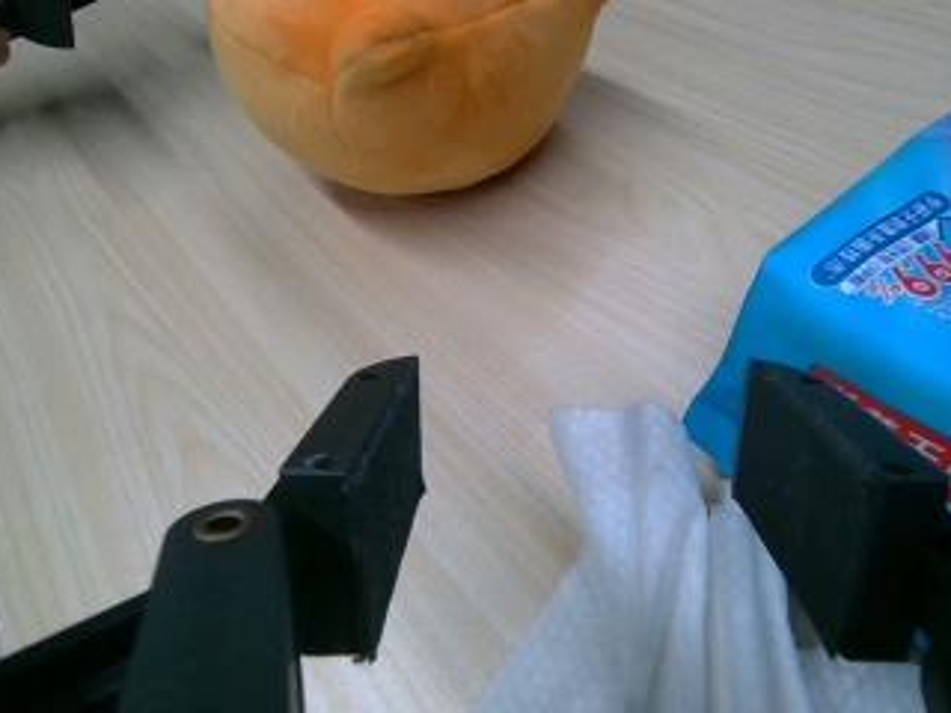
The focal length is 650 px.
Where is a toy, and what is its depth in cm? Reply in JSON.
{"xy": [405, 93], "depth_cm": 20.0}
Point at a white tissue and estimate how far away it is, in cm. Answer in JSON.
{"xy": [658, 634], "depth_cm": 13.1}
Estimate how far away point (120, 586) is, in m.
0.18
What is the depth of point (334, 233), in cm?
26.1
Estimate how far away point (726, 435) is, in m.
0.15
